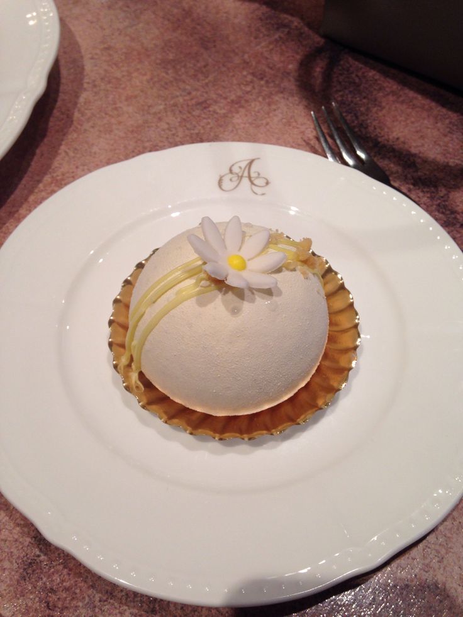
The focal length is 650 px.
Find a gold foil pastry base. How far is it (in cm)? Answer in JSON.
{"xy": [275, 414], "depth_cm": 22.4}
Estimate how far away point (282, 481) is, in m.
0.214
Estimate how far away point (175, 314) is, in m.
0.212
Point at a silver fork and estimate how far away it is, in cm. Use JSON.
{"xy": [346, 149], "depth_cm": 30.0}
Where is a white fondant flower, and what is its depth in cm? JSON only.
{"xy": [237, 255], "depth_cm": 20.7}
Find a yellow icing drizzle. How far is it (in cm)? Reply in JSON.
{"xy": [155, 296], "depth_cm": 21.7}
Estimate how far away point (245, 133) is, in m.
0.318
